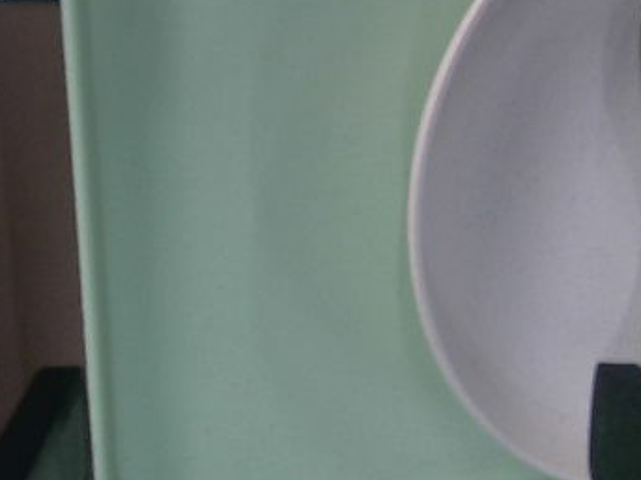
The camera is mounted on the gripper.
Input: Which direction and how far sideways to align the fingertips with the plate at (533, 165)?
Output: 5.6 cm right
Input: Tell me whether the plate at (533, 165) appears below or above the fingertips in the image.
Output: above
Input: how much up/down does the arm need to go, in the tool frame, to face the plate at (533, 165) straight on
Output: 2.7 cm up
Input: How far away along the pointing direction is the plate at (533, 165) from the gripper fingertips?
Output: 8.2 cm
